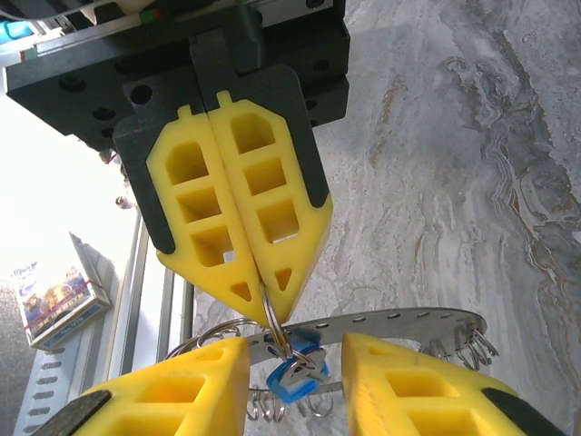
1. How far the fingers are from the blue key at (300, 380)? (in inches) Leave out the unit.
1.2
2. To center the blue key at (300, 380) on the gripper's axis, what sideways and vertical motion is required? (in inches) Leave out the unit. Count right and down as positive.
0.1, 1.1
